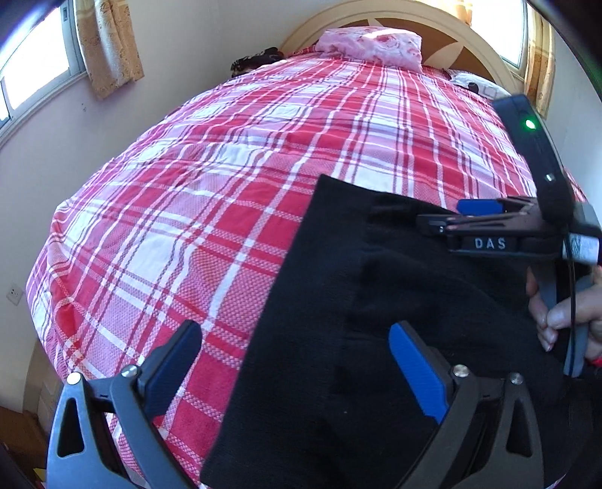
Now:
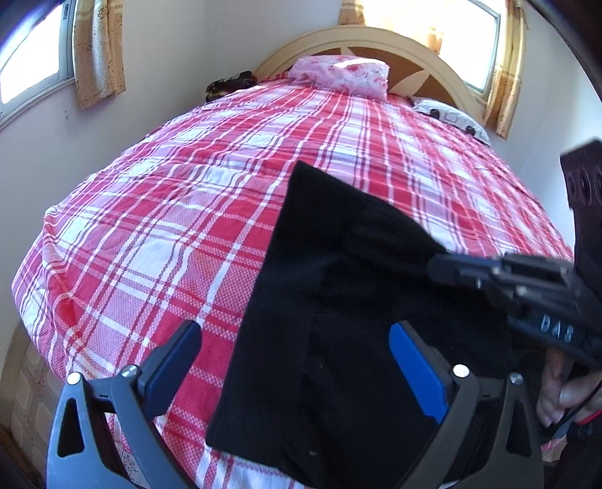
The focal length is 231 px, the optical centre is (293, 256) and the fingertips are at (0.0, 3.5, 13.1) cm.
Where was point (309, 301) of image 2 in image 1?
[333, 314]
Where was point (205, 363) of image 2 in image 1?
[204, 393]
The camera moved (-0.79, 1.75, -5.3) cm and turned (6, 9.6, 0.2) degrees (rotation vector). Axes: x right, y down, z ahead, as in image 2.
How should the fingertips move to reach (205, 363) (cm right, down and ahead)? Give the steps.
Match in image 1: (204, 393)
Lens distortion: too large to triangulate
Depth ≈ 15.3 cm
Right of the camera ≈ -6.7 cm
Down from the camera ≈ 8.1 cm
From the fingertips = (right, down, depth) − fingertips = (-6.7, 8.1, 15.3) − (0.0, 3.5, 13.1) = (-6.7, 4.6, 2.2) cm
If I closed now, would that point be between the fingertips? no
